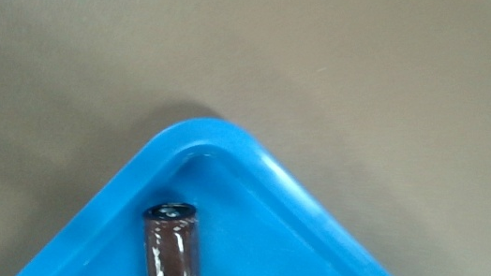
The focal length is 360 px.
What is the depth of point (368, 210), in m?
0.253
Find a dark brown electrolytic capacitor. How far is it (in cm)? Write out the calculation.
Location: (173, 261)
Endpoints: (146, 263), (198, 261)
Size in the image = √((198 - 146)² + (263 - 261)²) = 52 px
Real size ≈ 2.8 cm
Distance = focal length · real size / size in the image = 360 · 2.8 / 52 = 19.4 cm
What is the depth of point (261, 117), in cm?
22.3
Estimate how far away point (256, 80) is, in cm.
21.8
